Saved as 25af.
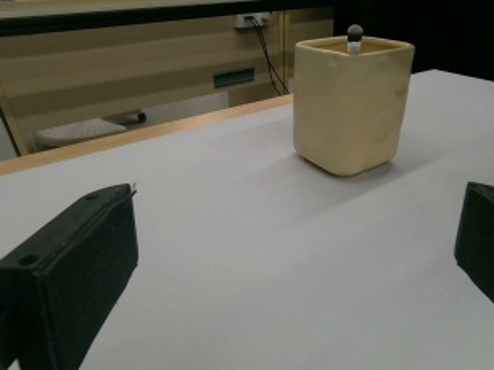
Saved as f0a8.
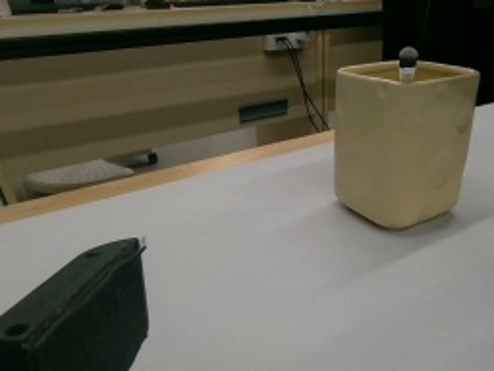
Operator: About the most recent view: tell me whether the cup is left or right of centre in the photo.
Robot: right
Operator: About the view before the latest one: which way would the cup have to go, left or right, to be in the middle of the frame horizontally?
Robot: left
